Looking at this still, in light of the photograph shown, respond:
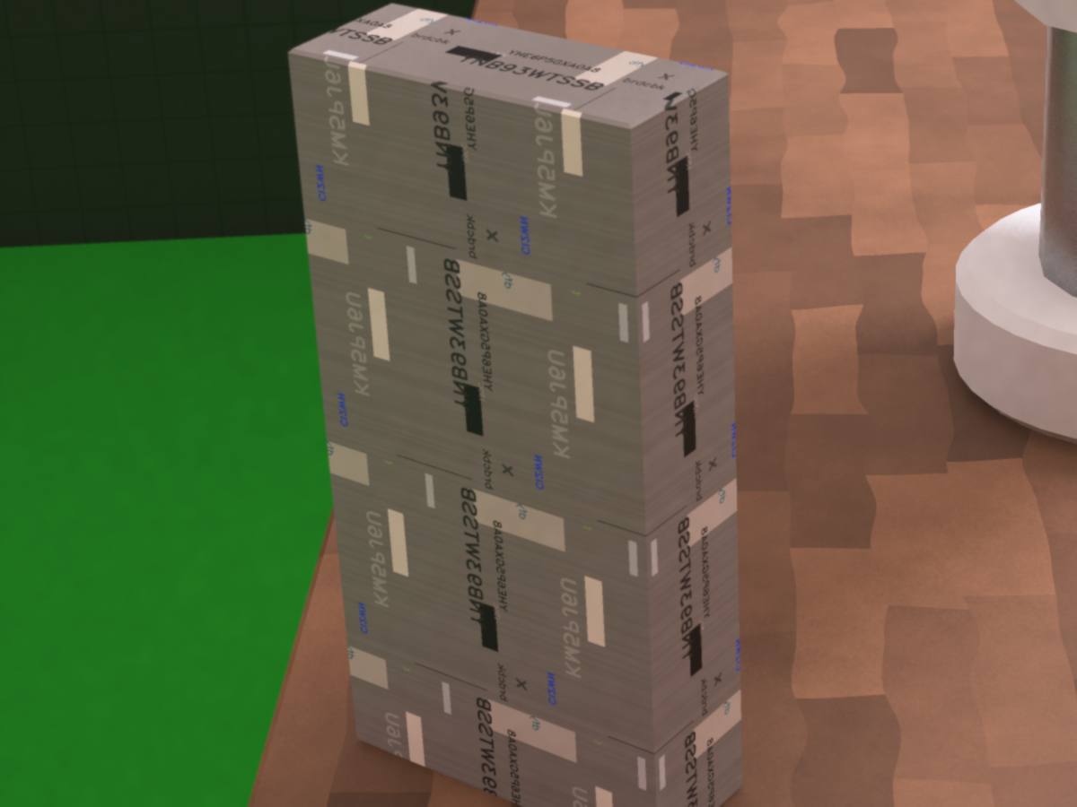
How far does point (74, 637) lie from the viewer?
250.2cm

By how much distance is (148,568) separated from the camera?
8.553 feet

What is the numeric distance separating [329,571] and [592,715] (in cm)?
15.0

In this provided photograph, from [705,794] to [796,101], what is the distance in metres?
0.46

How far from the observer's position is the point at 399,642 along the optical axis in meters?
0.63

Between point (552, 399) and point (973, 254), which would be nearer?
point (552, 399)

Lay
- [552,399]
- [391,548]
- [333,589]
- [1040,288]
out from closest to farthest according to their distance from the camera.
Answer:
[552,399]
[391,548]
[333,589]
[1040,288]

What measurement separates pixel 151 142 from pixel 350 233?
2725 mm

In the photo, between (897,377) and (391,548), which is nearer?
(391,548)

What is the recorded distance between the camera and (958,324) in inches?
31.67

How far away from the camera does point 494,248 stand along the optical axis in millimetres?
561

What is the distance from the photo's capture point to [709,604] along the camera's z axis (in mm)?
597

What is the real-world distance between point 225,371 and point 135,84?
44.8 cm

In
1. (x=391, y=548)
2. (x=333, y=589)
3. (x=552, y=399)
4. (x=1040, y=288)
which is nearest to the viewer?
(x=552, y=399)

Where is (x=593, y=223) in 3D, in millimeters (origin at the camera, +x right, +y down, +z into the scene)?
(11, -37, 541)

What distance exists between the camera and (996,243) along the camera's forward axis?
81.7 cm

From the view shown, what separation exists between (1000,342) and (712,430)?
0.724 ft

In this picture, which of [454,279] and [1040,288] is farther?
[1040,288]

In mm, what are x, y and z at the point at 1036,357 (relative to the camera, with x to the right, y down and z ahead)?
(143, -13, 766)

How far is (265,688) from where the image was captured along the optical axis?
2408 mm

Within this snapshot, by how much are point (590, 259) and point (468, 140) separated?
0.119ft

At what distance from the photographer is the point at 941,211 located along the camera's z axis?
92.7 centimetres

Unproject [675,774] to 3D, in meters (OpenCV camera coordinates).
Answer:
(0.031, 0.084, 0.604)
